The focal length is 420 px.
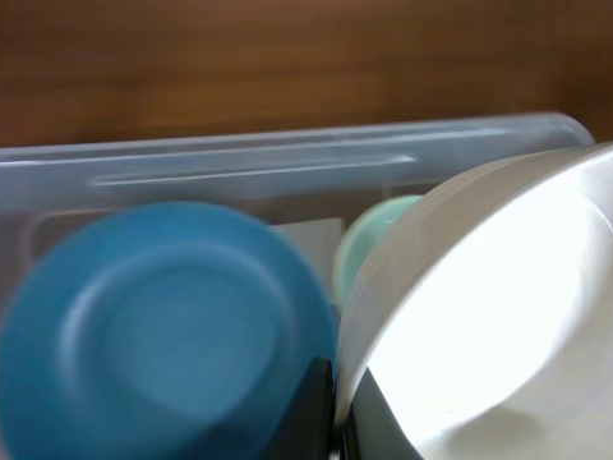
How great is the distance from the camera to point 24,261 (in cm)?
32.3

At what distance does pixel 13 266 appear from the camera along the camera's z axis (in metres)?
0.320

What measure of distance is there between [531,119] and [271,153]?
0.150 meters

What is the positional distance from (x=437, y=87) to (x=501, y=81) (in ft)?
0.210

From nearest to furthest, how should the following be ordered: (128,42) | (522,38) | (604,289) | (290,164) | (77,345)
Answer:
(604,289), (290,164), (77,345), (128,42), (522,38)

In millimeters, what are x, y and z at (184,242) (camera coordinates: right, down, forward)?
(-84, 8, 297)

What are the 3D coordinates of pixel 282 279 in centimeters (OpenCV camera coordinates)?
(-1.6, 3.5, 30.0)

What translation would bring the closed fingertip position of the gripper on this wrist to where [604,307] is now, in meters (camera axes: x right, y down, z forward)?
(0.094, -0.008, 0.036)

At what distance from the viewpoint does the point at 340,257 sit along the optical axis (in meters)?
0.294

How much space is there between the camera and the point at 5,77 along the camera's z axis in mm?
330

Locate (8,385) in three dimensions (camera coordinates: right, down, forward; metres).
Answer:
(-0.176, 0.092, 0.259)

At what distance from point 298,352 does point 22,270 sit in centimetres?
21.2

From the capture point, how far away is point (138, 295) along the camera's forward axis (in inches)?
12.08

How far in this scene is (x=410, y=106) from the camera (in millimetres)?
360

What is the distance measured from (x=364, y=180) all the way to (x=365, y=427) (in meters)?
0.291

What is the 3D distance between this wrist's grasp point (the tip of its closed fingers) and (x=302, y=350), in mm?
212

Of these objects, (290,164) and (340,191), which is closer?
(290,164)

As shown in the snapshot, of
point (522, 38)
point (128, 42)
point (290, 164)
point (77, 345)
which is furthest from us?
point (522, 38)

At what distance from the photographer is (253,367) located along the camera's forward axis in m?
0.314

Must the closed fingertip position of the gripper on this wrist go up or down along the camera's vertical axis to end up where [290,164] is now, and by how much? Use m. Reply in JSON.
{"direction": "up", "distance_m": 0.073}

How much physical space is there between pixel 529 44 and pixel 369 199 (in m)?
0.218

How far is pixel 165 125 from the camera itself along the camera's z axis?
0.340 metres

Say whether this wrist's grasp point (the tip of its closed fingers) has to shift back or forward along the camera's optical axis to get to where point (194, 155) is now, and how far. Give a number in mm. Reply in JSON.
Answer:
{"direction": "forward", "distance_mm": 116}

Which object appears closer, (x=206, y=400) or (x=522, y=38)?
(x=206, y=400)

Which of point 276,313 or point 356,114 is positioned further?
point 356,114

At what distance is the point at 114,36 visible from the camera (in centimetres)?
33.9

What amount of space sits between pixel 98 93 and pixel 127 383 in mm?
220
